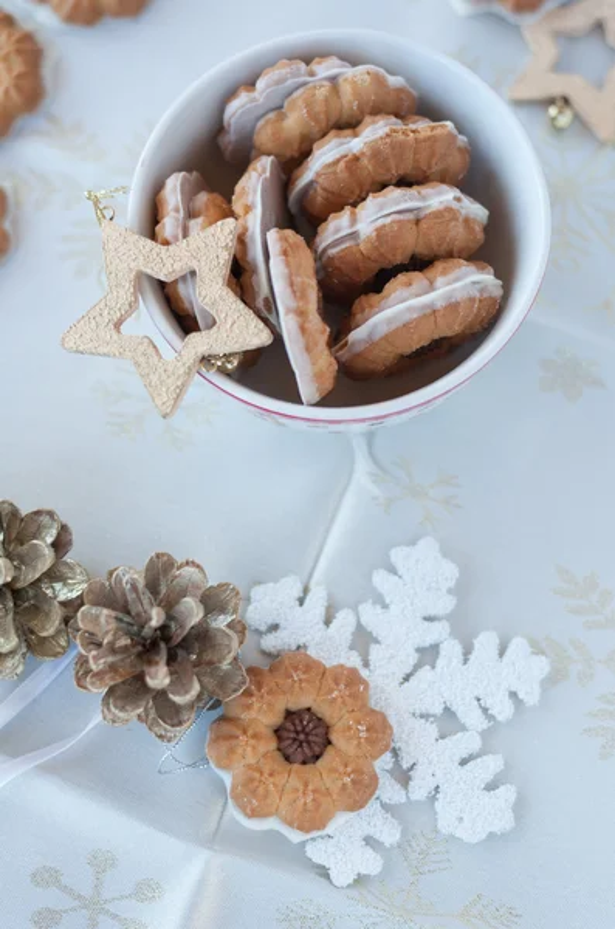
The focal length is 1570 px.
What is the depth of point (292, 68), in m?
0.533
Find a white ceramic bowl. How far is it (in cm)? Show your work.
Location: (485, 181)
Opposite edges: (163, 116), (532, 302)
Size in pixels = sqrt((532 - 163)^2 + (302 - 116)^2) = 413 px
True size: about 14.4 cm
Distance = focal length * true size / size in pixels = 1570 * 14.4 / 413 = 54.7 cm
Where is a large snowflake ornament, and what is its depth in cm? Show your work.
Location: (411, 699)
Opposite edges: (374, 575), (460, 838)
Size in pixels = sqrt((460 - 374)^2 + (838 - 575)^2) = 277 px
True size: about 10.1 cm
Distance = focal length * true size / size in pixels = 1570 * 10.1 / 277 = 57.2 cm
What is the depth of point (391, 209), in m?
0.513
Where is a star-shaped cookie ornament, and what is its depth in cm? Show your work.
Location: (166, 270)
Opposite edges: (67, 349), (226, 284)
Size in pixels = sqrt((226 - 67)^2 + (349 - 284)^2) = 172 px
True size: about 5.7 cm
Distance = focal length * true size / size in pixels = 1570 * 5.7 / 172 = 52.0 cm
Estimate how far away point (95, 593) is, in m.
0.525
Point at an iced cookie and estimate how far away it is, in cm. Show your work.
Location: (307, 106)
Opposite edges: (222, 130), (403, 81)
Size in pixels = sqrt((403 - 222)^2 + (130 - 81)^2) = 188 px
True size: about 6.4 cm
Distance = focal length * true size / size in pixels = 1570 * 6.4 / 188 = 53.4 cm
